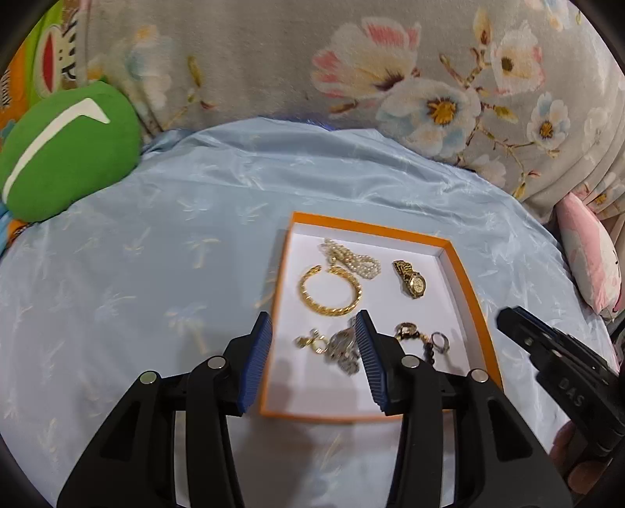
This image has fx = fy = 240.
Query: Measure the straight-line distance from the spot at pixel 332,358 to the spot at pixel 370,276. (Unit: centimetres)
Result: 10.4
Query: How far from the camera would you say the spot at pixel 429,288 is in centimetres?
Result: 25.4
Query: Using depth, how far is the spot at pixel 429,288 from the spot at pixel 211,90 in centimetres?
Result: 48.3
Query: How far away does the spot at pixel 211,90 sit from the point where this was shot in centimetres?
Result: 34.5
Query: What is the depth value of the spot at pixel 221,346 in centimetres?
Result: 17.4
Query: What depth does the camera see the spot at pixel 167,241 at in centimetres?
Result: 24.3
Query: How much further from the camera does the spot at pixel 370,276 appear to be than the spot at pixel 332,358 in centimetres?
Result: 7.1
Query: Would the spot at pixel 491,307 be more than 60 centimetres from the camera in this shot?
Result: no
